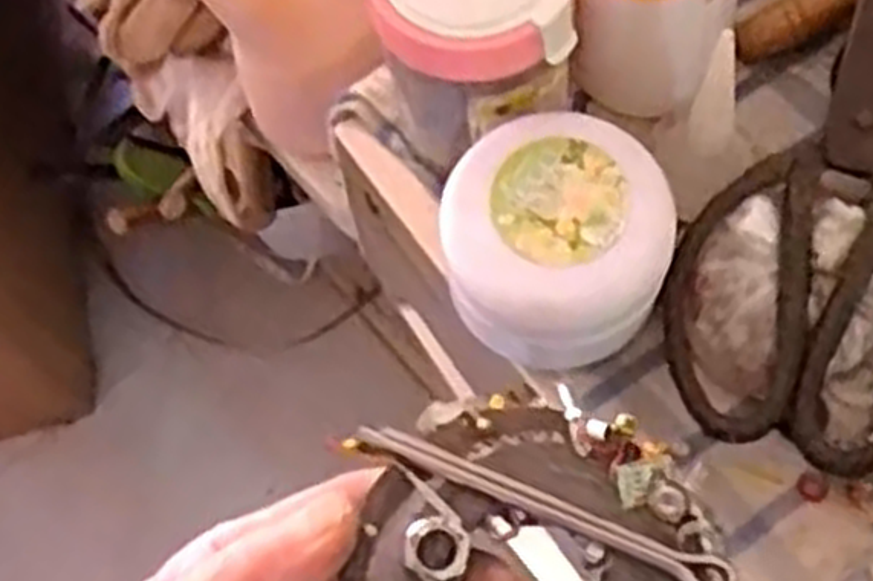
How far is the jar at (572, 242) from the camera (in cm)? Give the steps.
Edges: (557, 111), (557, 373)
True size ≈ 9.9 cm
Size in pixels = 373 - 111 = 262 px
Focal length ≈ 1190 px
Depth = focal length · true size / size in pixels = 1190 · 9.9 / 262 = 45.0 cm
